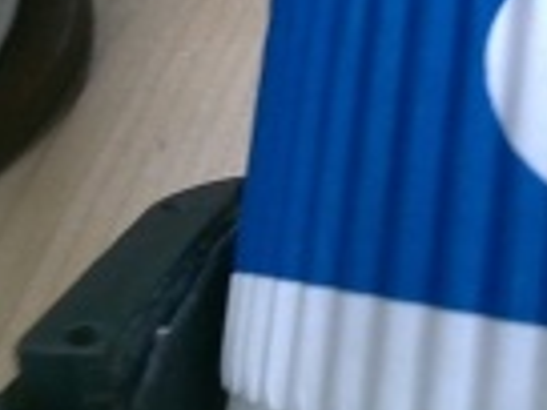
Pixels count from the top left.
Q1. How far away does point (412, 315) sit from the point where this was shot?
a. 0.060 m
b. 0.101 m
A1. a

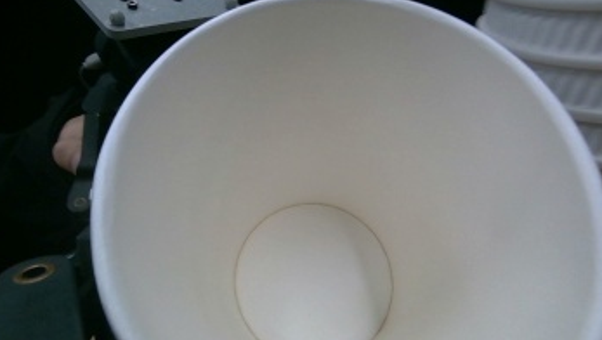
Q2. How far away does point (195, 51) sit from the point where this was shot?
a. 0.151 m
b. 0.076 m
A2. b

